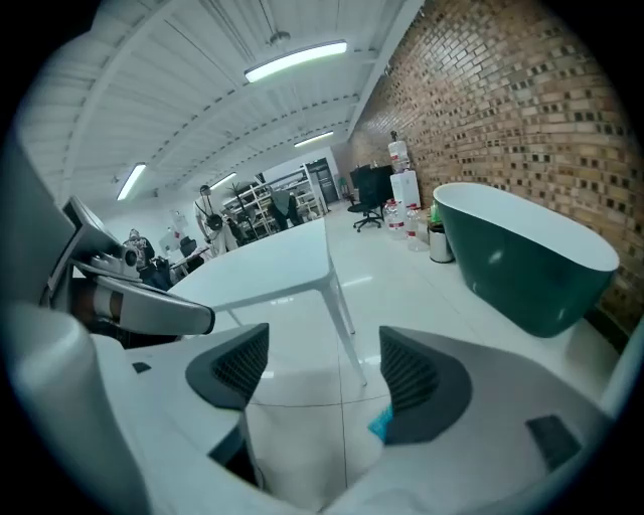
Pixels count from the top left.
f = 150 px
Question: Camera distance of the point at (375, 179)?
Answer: 235 centimeters

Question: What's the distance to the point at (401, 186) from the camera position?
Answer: 179 centimeters

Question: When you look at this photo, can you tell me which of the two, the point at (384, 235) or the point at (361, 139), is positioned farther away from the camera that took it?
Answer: the point at (361, 139)

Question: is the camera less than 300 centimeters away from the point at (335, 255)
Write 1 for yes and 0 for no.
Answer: 1

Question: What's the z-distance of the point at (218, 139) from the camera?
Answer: 235 centimeters

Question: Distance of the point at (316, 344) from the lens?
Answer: 87 centimeters

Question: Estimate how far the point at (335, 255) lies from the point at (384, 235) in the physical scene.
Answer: 80 centimeters

